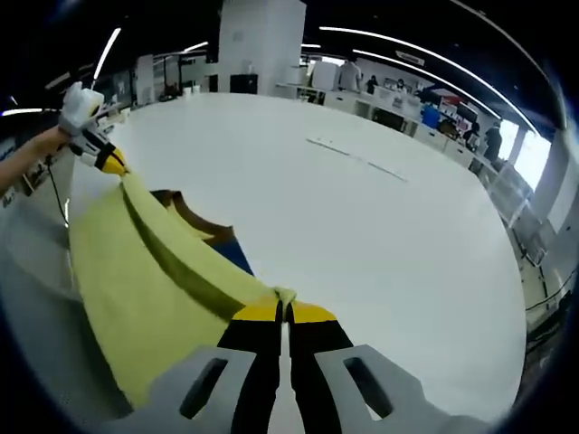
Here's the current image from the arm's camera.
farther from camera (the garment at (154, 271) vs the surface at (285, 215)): the surface at (285, 215)
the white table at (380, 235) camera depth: 247 mm
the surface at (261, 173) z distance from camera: 337 mm
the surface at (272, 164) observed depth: 367 mm
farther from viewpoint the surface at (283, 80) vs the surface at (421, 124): the surface at (283, 80)
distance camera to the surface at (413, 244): 239 mm
